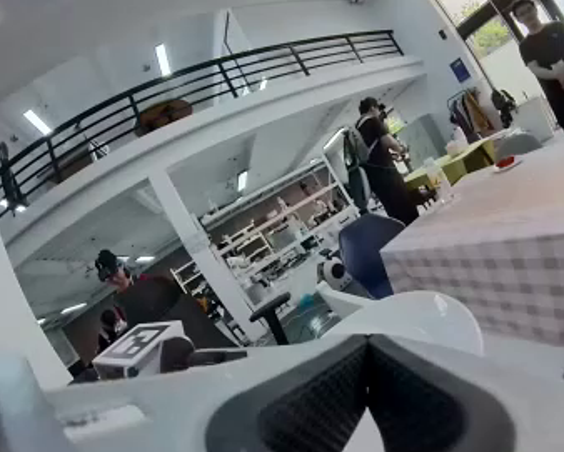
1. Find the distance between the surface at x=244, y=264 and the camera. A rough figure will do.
That's 359 cm.
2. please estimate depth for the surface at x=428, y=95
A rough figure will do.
It's 427 cm away.
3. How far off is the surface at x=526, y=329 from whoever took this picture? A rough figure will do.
Roughly 40 cm from the viewpoint.
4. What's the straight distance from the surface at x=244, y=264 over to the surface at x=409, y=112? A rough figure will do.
~478 cm
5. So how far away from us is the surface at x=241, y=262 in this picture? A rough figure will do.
I'd say 358 cm.
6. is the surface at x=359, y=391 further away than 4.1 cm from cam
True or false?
True
